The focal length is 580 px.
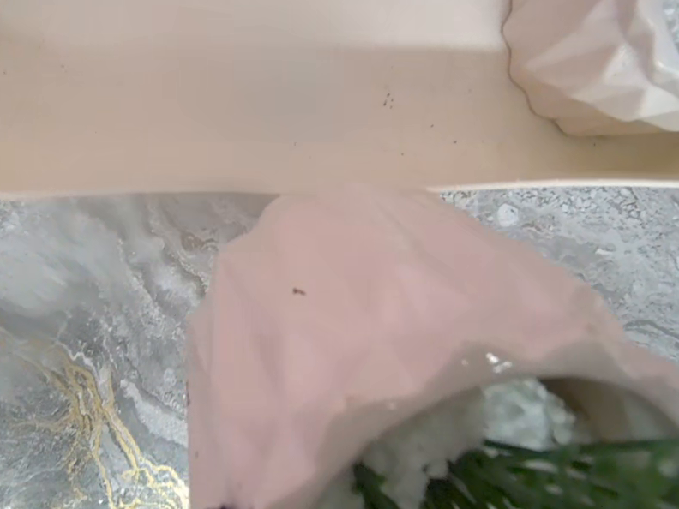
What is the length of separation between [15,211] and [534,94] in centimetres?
23.3

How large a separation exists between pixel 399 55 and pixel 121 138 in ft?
0.420

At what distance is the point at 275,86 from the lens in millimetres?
247

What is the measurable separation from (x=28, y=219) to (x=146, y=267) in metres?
0.053

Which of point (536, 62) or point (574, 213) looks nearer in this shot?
point (536, 62)

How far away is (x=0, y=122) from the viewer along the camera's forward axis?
217 millimetres

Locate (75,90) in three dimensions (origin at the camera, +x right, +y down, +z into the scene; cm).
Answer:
(-11.1, -6.4, 22.4)

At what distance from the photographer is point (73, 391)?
242mm

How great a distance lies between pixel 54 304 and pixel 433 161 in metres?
0.178

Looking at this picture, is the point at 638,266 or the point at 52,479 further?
the point at 638,266

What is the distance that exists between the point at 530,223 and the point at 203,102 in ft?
0.535

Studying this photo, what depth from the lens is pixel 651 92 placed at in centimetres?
21.9

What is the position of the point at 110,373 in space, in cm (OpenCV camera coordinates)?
(-10.2, 4.8, 24.5)

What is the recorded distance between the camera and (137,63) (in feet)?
0.754

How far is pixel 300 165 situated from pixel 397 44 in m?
0.067

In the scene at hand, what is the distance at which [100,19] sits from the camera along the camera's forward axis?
0.224m

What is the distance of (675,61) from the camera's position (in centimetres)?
20.4

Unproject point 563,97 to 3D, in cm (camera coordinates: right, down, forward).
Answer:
(9.2, -6.3, 25.5)

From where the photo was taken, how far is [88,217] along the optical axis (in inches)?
9.25

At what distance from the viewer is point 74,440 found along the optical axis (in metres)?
0.244
